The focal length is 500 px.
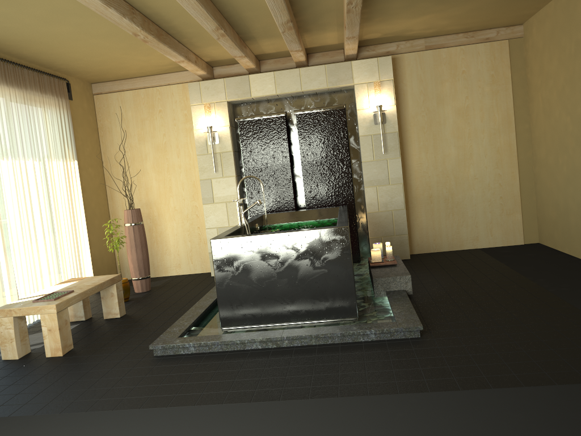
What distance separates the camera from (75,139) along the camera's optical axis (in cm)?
611

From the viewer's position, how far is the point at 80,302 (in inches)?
189

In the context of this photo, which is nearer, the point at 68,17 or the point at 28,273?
the point at 68,17

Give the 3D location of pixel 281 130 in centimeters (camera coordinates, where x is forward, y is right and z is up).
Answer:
(614, -11, 98)

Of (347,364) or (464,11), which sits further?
(464,11)

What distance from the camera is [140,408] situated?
275 centimetres

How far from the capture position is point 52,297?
4.07 metres

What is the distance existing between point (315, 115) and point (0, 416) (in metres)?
4.42

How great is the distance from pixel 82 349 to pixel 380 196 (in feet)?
12.0

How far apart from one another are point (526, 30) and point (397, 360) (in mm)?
4709

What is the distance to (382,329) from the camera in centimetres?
338

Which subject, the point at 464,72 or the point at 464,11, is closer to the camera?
the point at 464,11

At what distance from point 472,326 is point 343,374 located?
44.0 inches

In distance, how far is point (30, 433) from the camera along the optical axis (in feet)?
8.53

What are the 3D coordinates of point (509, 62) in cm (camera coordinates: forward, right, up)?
(609, 265, 179)

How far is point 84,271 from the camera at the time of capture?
595 cm

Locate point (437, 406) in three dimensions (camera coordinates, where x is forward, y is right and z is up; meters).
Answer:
(2.42, 0.70, -0.94)

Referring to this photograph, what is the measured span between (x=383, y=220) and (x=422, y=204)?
2.06ft

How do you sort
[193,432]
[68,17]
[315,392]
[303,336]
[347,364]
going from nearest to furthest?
[193,432], [315,392], [347,364], [303,336], [68,17]

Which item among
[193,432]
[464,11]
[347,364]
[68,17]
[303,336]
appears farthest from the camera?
[464,11]

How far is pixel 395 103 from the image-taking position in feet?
19.5

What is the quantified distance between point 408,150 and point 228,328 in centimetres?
351

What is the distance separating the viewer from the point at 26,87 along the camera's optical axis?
17.1 ft
